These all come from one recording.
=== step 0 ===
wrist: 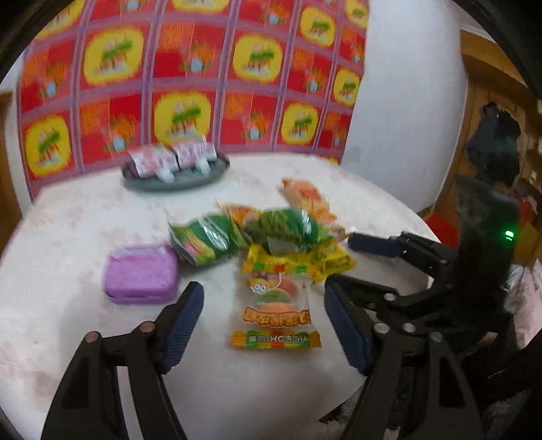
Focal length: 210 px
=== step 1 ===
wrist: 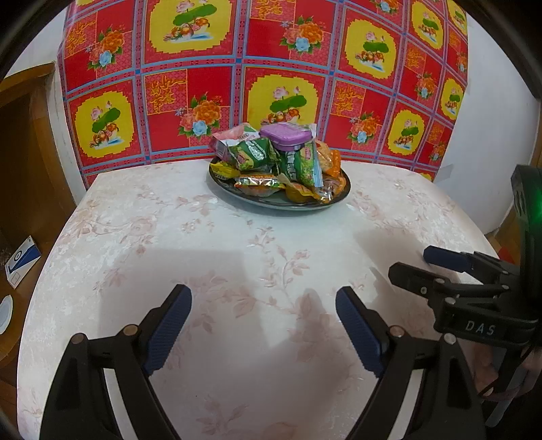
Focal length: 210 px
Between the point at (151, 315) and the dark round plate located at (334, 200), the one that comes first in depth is the point at (151, 315).
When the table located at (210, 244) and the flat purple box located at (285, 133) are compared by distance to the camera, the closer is the table.
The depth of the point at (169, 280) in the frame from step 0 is five inches.
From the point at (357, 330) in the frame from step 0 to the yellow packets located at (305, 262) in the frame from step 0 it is three inches.
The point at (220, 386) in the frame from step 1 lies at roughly four inches from the camera.
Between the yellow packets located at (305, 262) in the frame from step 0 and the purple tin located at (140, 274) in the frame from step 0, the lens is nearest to the purple tin.
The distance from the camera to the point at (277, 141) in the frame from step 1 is eight inches.
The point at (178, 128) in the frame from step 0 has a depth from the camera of fourteen inches.
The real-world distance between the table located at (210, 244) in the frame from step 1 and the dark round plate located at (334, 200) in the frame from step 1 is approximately five inches.
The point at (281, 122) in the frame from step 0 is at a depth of eighteen inches.
